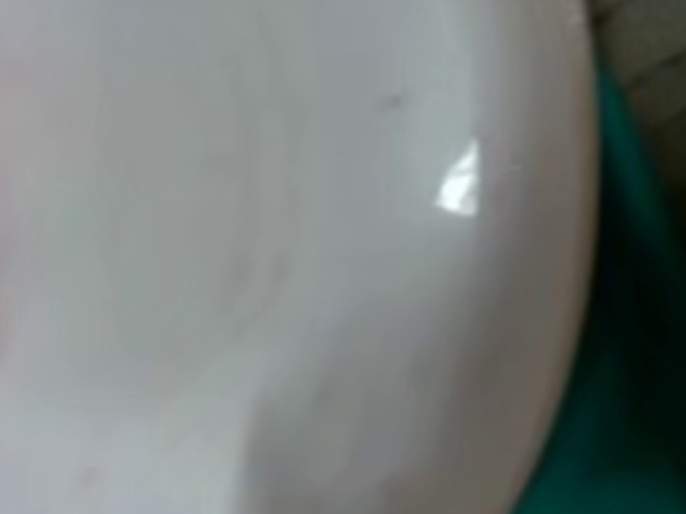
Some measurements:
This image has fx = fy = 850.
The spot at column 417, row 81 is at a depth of 124 millimetres.
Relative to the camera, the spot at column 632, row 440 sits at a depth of 125 millimetres.
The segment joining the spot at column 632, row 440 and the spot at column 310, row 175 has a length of 62 millimetres.
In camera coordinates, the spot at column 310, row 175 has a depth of 132 millimetres.
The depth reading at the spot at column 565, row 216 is 120 millimetres.
